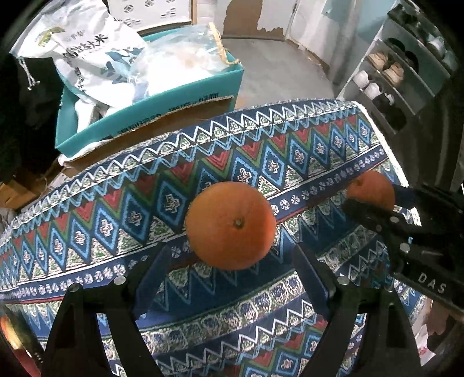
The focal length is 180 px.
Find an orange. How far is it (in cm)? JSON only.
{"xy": [231, 220], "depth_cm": 10.8}
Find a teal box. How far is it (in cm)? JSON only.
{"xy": [224, 84], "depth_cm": 26.5}
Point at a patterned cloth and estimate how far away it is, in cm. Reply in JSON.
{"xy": [252, 322], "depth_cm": 13.7}
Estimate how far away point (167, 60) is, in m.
0.229
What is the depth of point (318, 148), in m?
0.195
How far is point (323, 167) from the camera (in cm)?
19.3
